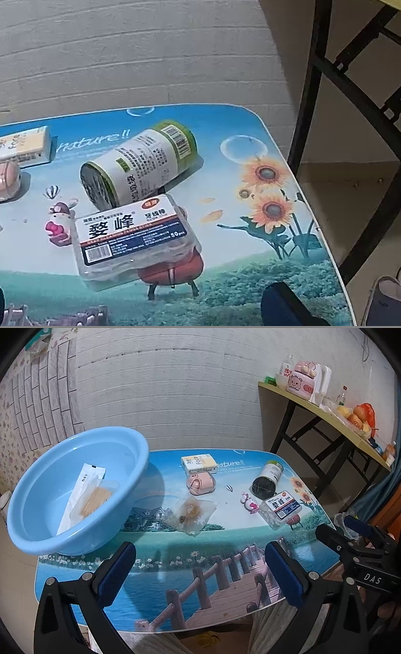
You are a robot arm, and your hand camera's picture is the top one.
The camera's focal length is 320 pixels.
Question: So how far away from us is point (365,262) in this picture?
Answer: Roughly 84.4 centimetres from the viewpoint.

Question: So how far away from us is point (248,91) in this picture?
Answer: Roughly 86.2 centimetres from the viewpoint.

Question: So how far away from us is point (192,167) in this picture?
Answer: Roughly 29.9 centimetres from the viewpoint.

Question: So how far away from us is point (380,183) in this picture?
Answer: Roughly 113.8 centimetres from the viewpoint.

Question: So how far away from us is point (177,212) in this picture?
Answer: Roughly 21.8 centimetres from the viewpoint.

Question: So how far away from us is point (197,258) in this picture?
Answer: Roughly 21.8 centimetres from the viewpoint.

